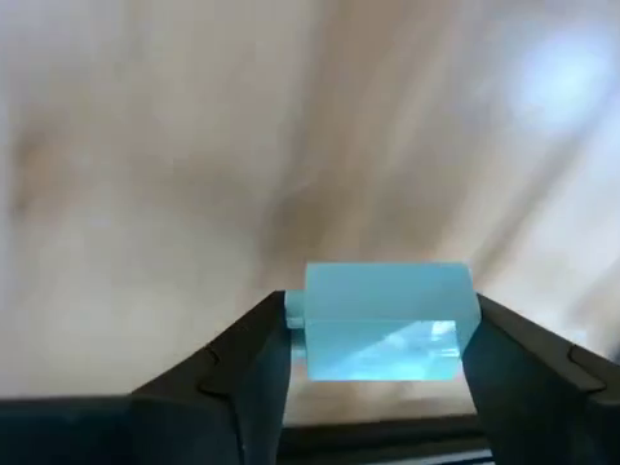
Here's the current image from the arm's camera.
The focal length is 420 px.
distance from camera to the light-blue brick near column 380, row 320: 8 centimetres.
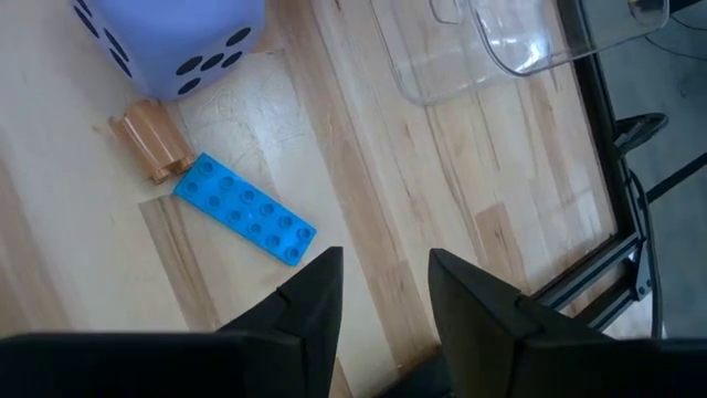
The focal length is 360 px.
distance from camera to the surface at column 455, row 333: 8 centimetres.
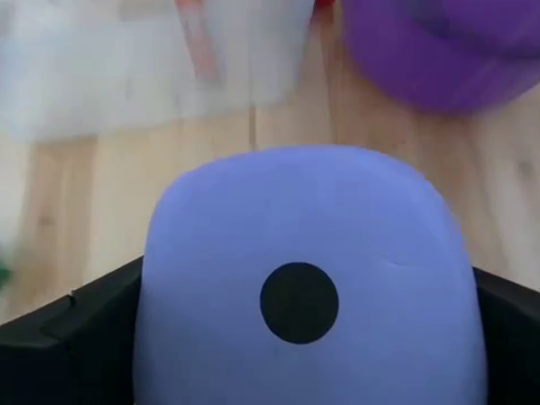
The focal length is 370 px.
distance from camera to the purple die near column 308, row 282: 8 centimetres.
